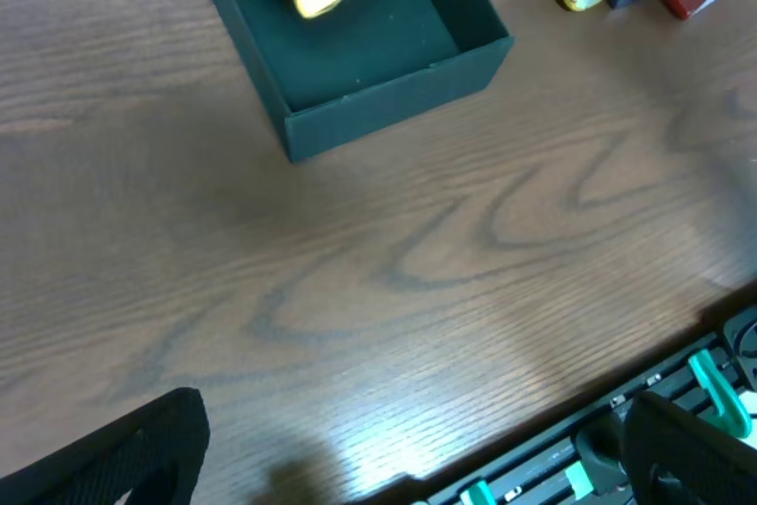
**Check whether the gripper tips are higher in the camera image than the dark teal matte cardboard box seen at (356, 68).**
nope

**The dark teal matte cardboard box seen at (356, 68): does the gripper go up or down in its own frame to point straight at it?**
up

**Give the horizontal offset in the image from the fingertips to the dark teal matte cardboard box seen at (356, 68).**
2.0 inches to the left

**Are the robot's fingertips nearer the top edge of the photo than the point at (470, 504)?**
yep

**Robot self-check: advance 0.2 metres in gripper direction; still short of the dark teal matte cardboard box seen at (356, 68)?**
yep

